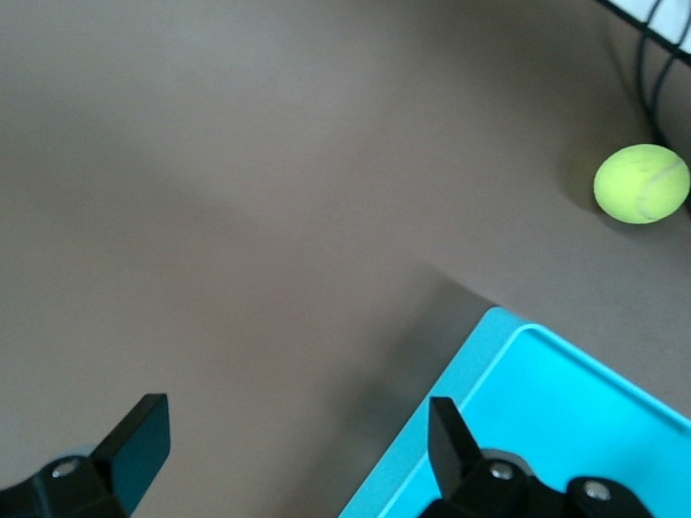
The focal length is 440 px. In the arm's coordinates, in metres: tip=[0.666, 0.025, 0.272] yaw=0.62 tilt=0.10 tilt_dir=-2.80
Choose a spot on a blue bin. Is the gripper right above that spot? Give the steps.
Blue bin: at (533, 398)
Where the gripper would land: (344, 280)
Error right in the picture ≈ 0.185 m
Error up in the picture ≈ -0.119 m
Picture right, in the arm's axes = (cos(yaw), sin(yaw)) = (cos(0.62), sin(0.62)) = (0.814, 0.581)
Picture up, in the arm's axes = (-sin(yaw), cos(yaw)) = (-0.581, 0.814)
Move = error right × picture right + error up × picture up = 0.185 × (0.814, 0.581) + (-0.119) × (-0.581, 0.814) = (0.220, 0.011) m
Target = tip + move = (0.666, 0.025) + (0.220, 0.011) = (0.886, 0.036) m
Length of the move = √(0.220² + 0.011²) = 0.220 m
Lined up (within 0.02 m)? 0.220 ≥ 0.02, so no
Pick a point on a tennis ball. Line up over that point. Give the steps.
Tennis ball: at (643, 181)
Where the gripper would land: (344, 280)
Error right in the picture ≈ 0.246 m
Error up in the picture ≈ 0.091 m
Picture right, in the arm's axes = (cos(yaw), sin(yaw)) = (cos(0.62), sin(0.62)) = (0.814, 0.581)
Picture up, in the arm's axes = (-sin(yaw), cos(yaw)) = (-0.581, 0.814)
Move = error right × picture right + error up × picture up = 0.246 × (0.814, 0.581) + 0.091 × (-0.581, 0.814) = (0.147, 0.217) m
Target = tip + move = (0.666, 0.025) + (0.147, 0.217) = (0.813, 0.242) m
Length of the move = √(0.147² + 0.217²) = 0.262 m
Lined up to begin with (within 0.02 m)? 0.262 ≥ 0.02, so no
